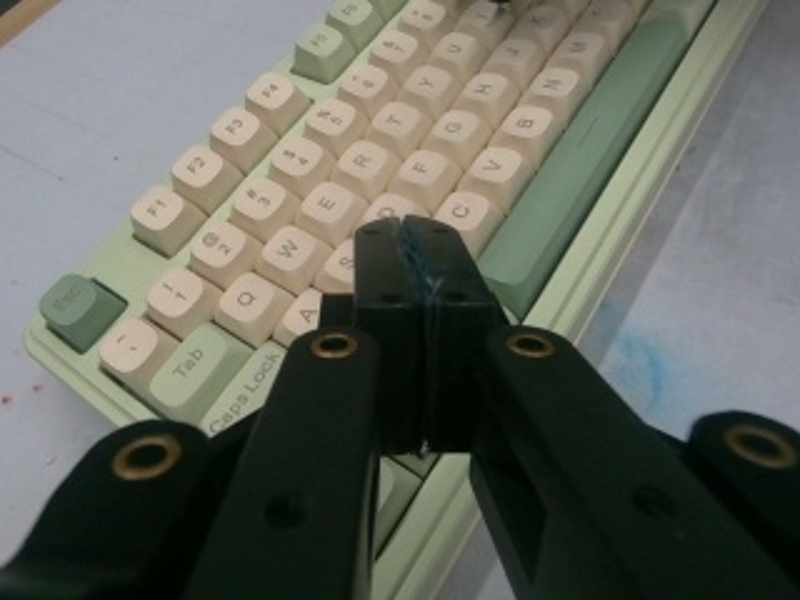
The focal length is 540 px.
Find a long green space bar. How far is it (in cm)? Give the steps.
Pixel: (578, 171)
Opposite edges: (558, 140), (608, 173)
Span in the image = √((608 − 558)² + (173 − 140)²) = 60 px
Real span ≈ 1.8 cm
Distance from the camera = focal length × real span / span in the image = 540 × 1.8 / 60 = 16.2 cm
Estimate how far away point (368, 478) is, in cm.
5.8
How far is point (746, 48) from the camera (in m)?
0.198
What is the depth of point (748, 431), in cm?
6.3
